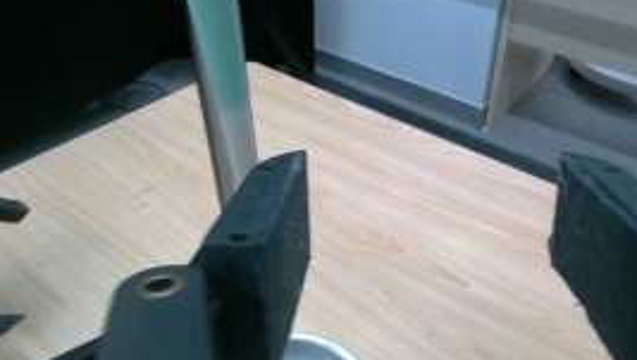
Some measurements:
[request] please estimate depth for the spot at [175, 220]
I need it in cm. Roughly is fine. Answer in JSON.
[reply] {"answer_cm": 54}
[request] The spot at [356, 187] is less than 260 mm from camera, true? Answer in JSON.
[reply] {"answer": false}
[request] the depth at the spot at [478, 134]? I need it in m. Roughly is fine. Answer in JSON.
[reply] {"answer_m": 1.67}
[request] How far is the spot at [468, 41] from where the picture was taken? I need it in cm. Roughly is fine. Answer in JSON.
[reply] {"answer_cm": 155}
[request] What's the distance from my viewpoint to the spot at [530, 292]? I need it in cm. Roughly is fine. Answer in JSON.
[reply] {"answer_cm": 45}
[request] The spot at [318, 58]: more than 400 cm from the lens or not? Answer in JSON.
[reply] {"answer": false}
